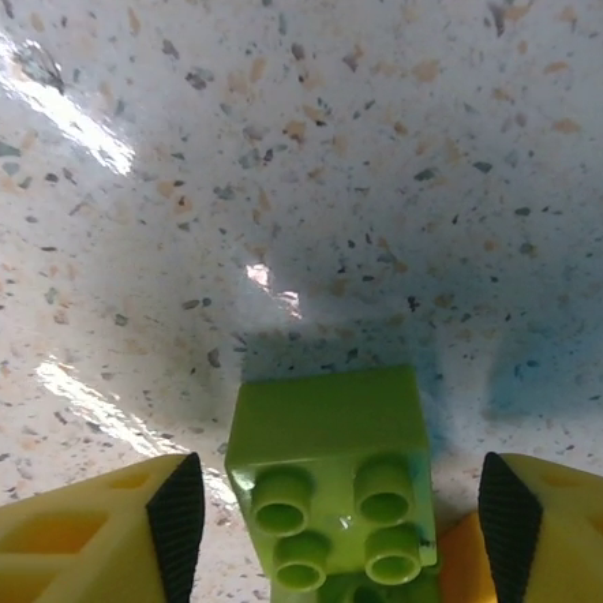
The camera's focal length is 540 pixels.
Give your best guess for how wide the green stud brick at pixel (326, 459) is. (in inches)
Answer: 1.2 inches.
